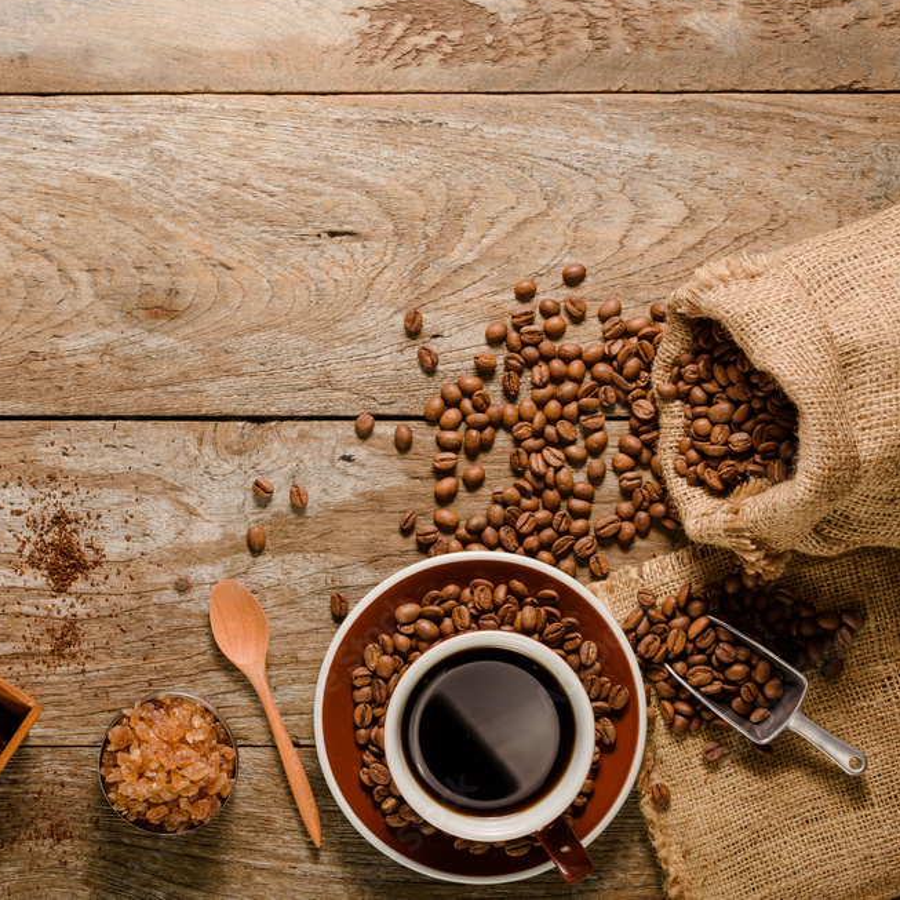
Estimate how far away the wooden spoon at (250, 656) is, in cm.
87.8
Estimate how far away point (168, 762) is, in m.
0.862
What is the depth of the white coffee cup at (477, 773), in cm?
82.4
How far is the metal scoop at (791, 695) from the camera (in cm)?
84.7
